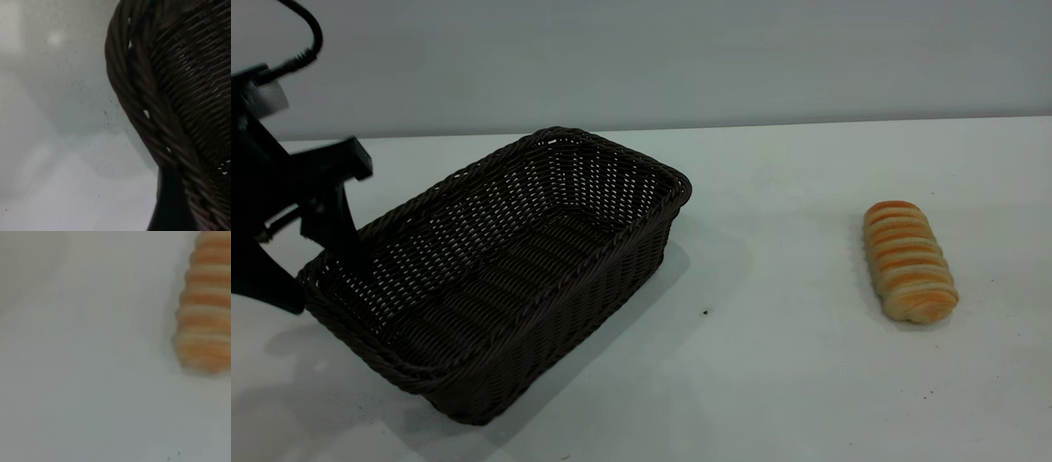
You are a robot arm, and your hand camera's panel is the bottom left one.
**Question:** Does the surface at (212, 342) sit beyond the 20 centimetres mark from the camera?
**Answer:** yes

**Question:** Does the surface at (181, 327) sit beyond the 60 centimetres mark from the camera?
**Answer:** no

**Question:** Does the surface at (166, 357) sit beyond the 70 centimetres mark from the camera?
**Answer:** no

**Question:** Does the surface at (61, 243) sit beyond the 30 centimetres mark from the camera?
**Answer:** yes

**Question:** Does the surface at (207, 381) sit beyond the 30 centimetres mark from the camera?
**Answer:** yes

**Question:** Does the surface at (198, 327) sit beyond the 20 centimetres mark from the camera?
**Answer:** yes

